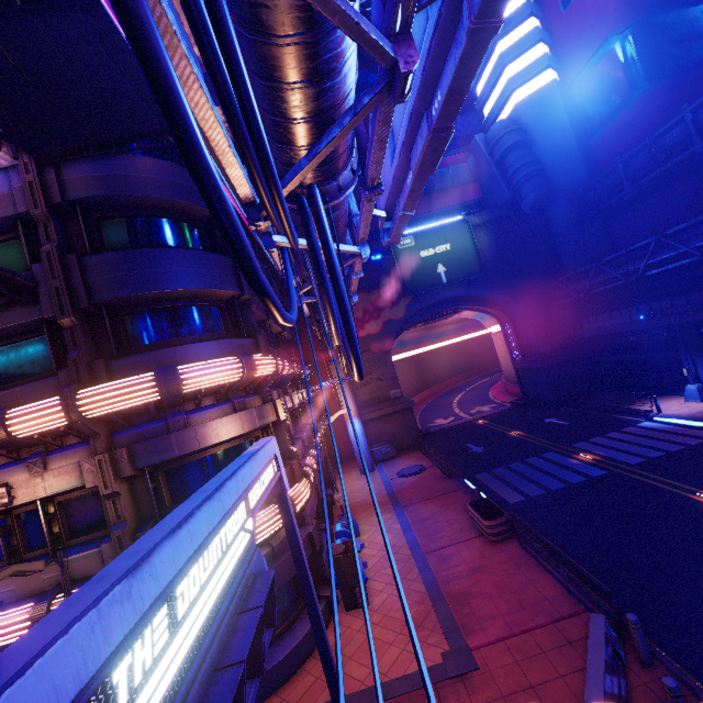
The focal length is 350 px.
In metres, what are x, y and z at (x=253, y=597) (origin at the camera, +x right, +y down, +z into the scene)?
(-0.90, 2.25, 3.22)

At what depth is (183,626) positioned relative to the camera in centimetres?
234

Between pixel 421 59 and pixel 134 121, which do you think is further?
pixel 134 121

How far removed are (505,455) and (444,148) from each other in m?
22.5

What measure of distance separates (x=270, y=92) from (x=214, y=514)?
4217mm

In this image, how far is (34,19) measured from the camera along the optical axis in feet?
20.9

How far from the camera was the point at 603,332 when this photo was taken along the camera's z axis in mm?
28953

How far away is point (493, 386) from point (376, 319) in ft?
92.6

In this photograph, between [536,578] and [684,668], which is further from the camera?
[536,578]

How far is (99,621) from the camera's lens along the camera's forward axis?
1.66 m

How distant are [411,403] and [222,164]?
2830 centimetres

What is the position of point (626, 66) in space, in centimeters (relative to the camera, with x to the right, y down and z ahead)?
(2005, -2077, 2561)

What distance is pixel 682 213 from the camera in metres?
23.9

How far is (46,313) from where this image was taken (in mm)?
9469

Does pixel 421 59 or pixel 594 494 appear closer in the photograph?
pixel 421 59

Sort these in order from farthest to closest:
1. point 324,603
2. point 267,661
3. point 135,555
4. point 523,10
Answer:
point 523,10 → point 324,603 → point 267,661 → point 135,555

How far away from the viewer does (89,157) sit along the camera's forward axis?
33.0 ft

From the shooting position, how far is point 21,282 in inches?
359

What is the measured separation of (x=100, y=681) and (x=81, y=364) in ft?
32.0

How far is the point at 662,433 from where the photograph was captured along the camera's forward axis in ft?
63.9

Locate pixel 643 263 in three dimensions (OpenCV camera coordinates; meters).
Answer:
(18.45, -5.59, 22.23)

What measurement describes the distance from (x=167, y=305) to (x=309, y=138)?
8.28m

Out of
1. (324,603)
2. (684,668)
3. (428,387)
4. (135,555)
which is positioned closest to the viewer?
(135,555)
